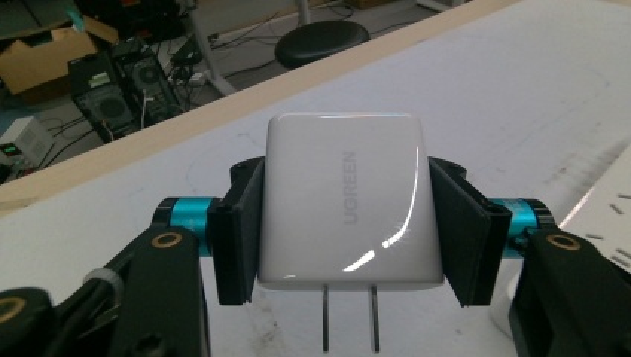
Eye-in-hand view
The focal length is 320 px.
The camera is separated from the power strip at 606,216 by 187 millimetres.
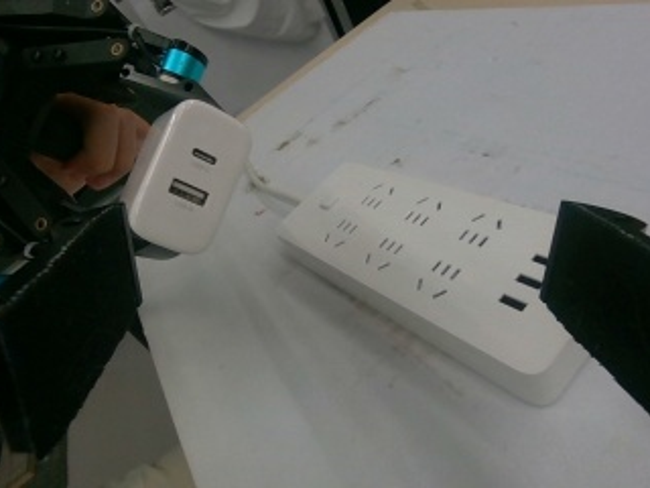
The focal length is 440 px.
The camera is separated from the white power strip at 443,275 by 241 millimetres.
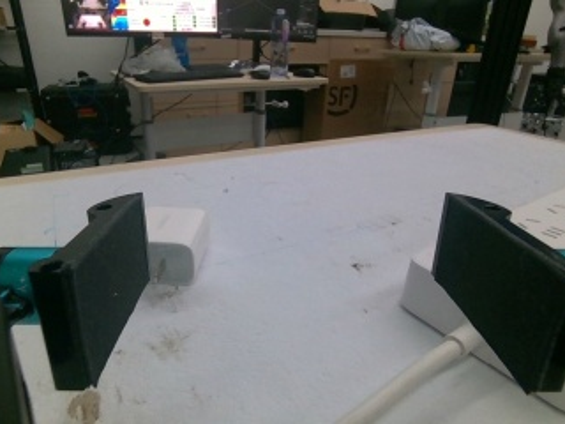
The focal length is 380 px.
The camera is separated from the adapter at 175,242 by 207 millimetres.
